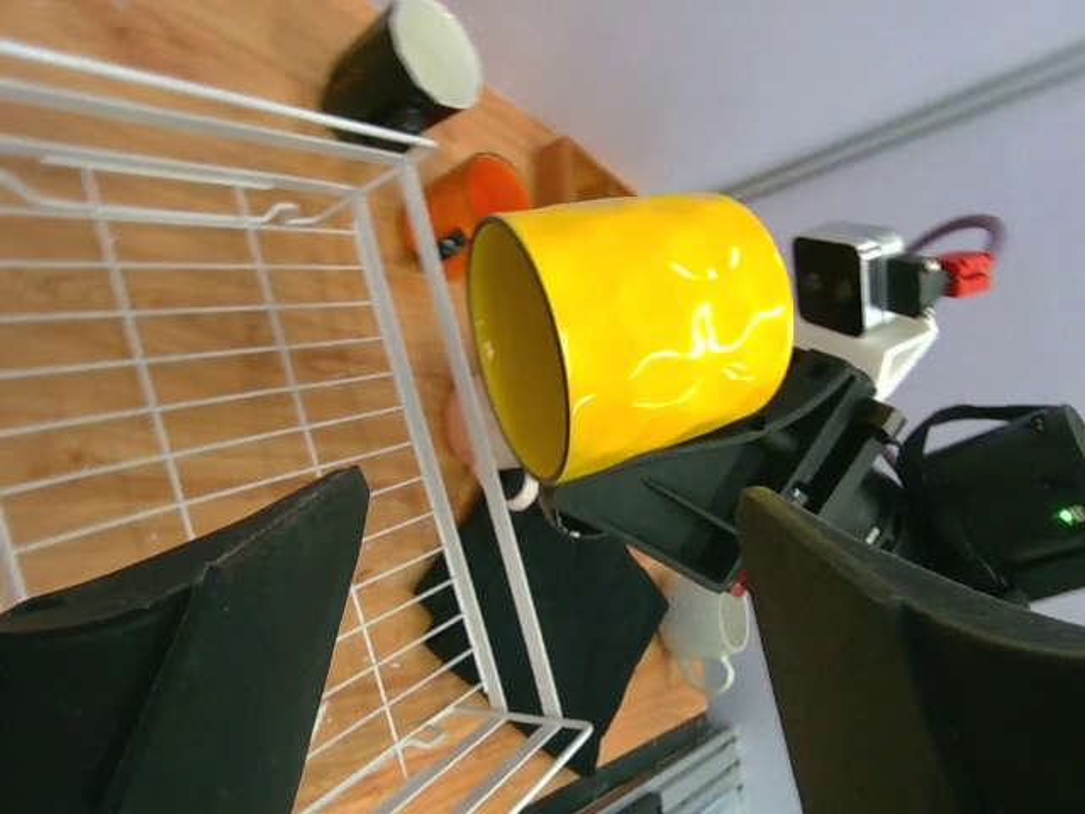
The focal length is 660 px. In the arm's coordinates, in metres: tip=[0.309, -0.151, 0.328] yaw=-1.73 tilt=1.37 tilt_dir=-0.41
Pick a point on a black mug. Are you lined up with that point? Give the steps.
Black mug: pixel (409, 60)
Where the gripper would land, going straight down: (87, 585)
Gap right in the picture ≈ 0.072 m
Gap up in the picture ≈ 0.354 m
Picture right, in the arm's axes = (cos(yaw), sin(yaw)) = (cos(-1.73), sin(-1.73)) = (-0.159, -0.987)
Picture up, in the arm's axes = (-sin(yaw), cos(yaw)) = (0.987, -0.159)
Move = gap right * picture right + gap up * picture up = 0.072 * (-0.159, -0.987) + 0.354 * (0.987, -0.159) = (0.338, -0.127) m
New position = tip + move = (0.309, -0.151) + (0.338, -0.127) = (0.647, -0.278) m
Length of the move = sqrt(0.338^2 + (-0.127)^2) = 0.361 m
Lined up (within 0.02 m)? 0.361 >= 0.02, so no
